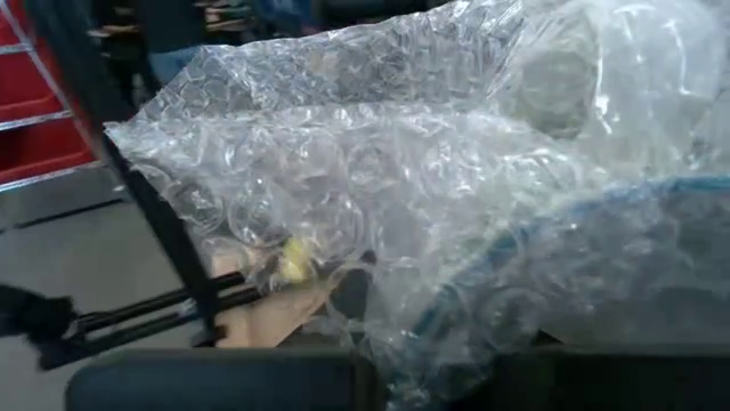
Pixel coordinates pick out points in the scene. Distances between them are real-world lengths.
1. Checking: how far is point (127,258) from point (104,340)?
1307 mm.
2. i need the depth for point (70,309)
638 mm.
3. Could you estimate how far point (72,226) is from the camera?
2064 mm.
4. Looking at this photo, what's the depth of point (127,258)?
1772 mm.
5. Can you tell if point (90,223) is closer to the camera than point (319,378)? True or false?
False.
